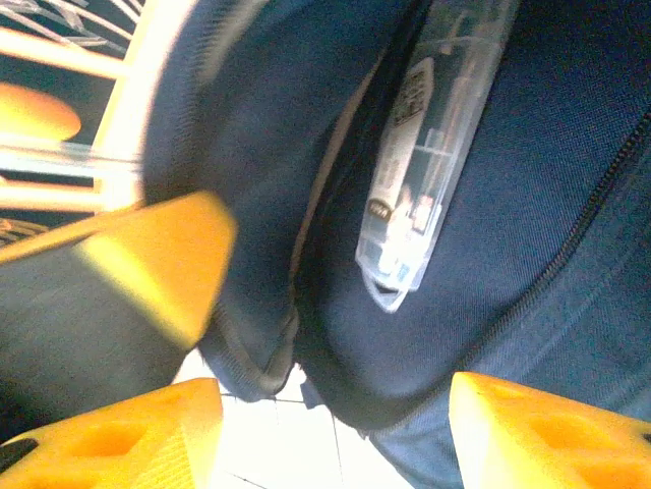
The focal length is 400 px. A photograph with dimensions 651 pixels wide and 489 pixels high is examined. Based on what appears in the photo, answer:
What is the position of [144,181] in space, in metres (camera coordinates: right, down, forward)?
(-0.047, -0.017, 0.104)

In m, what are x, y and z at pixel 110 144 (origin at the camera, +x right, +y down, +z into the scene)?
(-0.381, -0.185, 0.707)

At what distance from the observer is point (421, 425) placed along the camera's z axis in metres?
0.17

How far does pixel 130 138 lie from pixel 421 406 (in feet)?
2.30

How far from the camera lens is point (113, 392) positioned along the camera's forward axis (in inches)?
3.60

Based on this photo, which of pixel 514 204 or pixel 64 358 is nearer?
pixel 64 358

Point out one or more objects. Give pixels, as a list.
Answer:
- clear flat case (422, 173)

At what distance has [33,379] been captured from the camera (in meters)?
0.08

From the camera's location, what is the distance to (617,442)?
61 mm

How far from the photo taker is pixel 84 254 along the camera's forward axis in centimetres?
8.3

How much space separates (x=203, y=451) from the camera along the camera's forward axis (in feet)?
0.27

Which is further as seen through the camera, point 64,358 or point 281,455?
point 281,455

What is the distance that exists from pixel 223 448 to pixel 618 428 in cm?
57.2

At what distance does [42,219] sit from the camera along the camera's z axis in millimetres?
676

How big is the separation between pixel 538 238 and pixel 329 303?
0.12m

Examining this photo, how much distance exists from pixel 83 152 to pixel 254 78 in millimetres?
739

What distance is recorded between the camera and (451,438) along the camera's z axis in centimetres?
16.2
